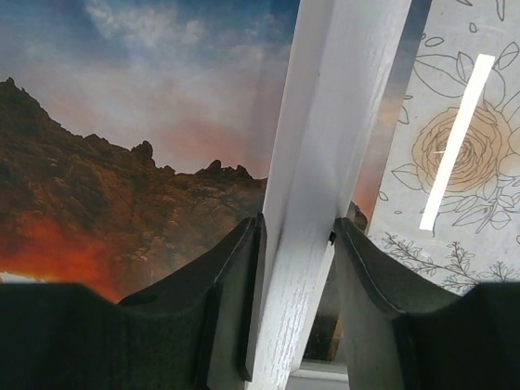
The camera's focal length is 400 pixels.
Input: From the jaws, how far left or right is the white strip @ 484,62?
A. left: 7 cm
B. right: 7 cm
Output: B. right: 7 cm
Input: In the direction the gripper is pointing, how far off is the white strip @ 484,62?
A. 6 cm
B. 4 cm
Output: B. 4 cm
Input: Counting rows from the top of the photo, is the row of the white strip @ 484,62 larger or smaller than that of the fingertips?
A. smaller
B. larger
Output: A. smaller
